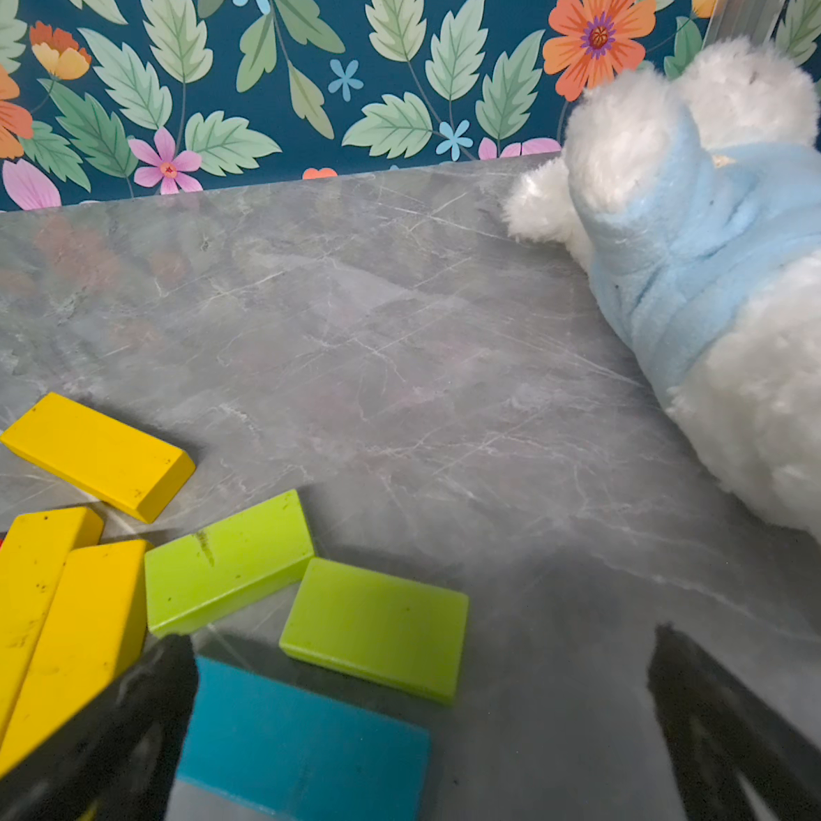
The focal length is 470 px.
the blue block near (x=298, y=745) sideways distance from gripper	Left 3cm.
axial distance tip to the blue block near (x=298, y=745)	2cm.
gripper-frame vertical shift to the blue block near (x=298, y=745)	Down 6cm.
